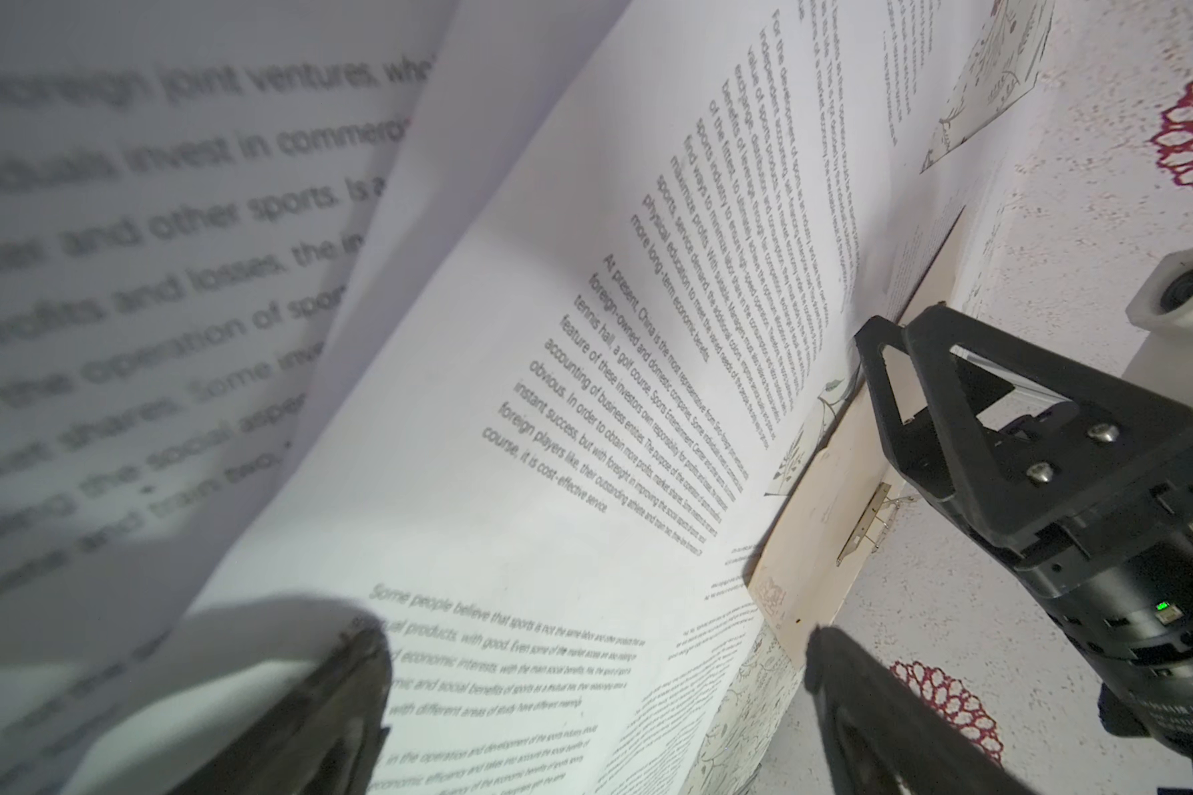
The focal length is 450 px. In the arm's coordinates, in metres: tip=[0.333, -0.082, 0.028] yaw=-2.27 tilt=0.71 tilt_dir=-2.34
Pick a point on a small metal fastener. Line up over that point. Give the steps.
Small metal fastener: at (1039, 471)
Where the gripper would land: (525, 565)
Error right in the image ≈ 0.154 m
Error up in the image ≈ -0.005 m (as if seen from straight overhead; perspective puts the point's pixel above the landing spot)
Image right, in the arm's axes = (cos(yaw), sin(yaw)) = (cos(-2.27), sin(-2.27)) = (-0.644, -0.765)
Image up, in the arm's axes = (-sin(yaw), cos(yaw)) = (0.765, -0.644)
Move = error right · image right + error up · image up = 0.154 · (-0.644, -0.765) + (-0.005) · (0.765, -0.644) = (-0.103, -0.115) m
New position = tip + move = (0.333, -0.082) + (-0.103, -0.115) = (0.230, -0.197) m
Length of the move = √((-0.103)² + (-0.115)²) = 0.154 m
Lined up before the move (within 0.02 m)? 0.154 ≥ 0.02, so no
